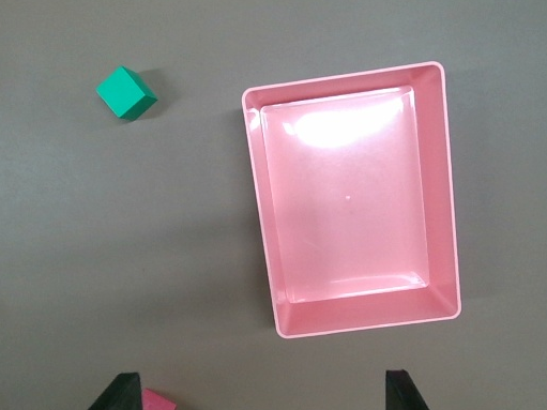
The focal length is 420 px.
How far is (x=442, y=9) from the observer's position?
1.850 feet

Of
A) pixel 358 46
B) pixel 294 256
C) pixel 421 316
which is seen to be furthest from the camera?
pixel 294 256

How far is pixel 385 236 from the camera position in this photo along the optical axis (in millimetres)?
609

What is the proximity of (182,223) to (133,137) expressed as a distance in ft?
0.471

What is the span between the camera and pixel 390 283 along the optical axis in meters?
0.618

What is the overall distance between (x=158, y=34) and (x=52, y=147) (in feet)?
0.749

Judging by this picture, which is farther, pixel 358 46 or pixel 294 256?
pixel 294 256

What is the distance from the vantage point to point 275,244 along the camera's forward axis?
608mm

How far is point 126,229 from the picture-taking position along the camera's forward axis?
0.638 meters

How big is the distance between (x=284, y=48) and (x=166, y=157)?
229 mm

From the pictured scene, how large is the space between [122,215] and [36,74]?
234 mm

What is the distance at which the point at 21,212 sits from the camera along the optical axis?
0.646 meters

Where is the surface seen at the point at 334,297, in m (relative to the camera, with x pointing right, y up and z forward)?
(0.094, -0.141, 0.626)

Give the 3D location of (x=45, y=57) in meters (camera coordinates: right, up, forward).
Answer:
(-0.326, 0.211, 0.614)

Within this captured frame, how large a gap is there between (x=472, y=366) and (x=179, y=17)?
0.681 meters

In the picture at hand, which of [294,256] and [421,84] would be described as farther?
[294,256]

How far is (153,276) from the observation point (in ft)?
2.115

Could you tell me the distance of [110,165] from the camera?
627mm

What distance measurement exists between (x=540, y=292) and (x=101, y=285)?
2.220 ft

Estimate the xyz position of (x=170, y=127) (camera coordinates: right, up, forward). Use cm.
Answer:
(-14.8, 11.1, 61.3)

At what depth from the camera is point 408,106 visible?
1.912 ft

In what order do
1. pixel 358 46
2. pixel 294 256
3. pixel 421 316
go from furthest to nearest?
pixel 294 256
pixel 358 46
pixel 421 316

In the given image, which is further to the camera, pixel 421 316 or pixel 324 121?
pixel 324 121
